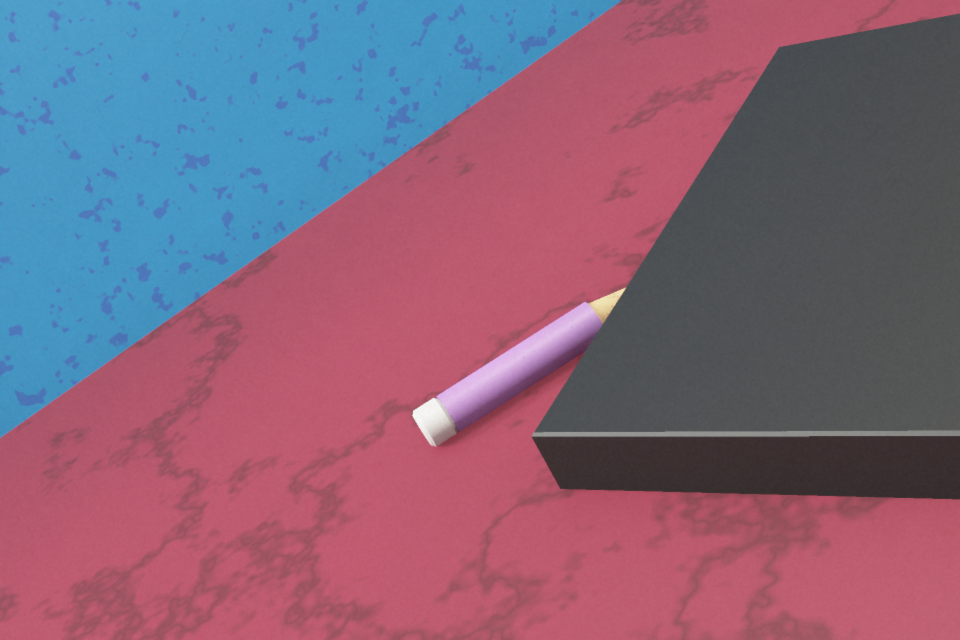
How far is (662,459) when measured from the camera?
348mm

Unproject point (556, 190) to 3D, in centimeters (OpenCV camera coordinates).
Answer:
(2.8, -4.7, 52.2)

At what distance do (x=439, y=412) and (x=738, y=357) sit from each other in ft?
0.320

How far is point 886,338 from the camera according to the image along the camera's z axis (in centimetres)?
33.4

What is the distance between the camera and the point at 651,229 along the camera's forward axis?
46.7 cm

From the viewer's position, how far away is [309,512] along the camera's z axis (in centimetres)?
42.1

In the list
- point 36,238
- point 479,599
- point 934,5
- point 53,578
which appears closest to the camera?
point 479,599

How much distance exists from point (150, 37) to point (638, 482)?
1.402 ft

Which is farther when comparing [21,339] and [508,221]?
[21,339]

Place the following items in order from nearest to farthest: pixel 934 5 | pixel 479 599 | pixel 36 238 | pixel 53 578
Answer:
pixel 479 599
pixel 53 578
pixel 934 5
pixel 36 238

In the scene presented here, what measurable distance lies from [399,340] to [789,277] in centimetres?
15.5

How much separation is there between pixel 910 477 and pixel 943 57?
16.9cm

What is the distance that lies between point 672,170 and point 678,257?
0.315 feet

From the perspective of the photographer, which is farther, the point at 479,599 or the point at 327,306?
the point at 327,306

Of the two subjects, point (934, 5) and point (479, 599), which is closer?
point (479, 599)

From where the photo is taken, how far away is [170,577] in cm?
42.6

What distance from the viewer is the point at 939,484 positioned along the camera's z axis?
310 mm

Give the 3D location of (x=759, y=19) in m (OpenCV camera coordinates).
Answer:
(0.110, -0.118, 0.564)

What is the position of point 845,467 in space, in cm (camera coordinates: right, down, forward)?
(8.1, 3.3, 32.0)

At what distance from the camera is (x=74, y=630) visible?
42.6 cm

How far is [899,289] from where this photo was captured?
347mm

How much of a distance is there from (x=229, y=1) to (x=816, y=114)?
36.5 cm

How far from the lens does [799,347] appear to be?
13.62 inches
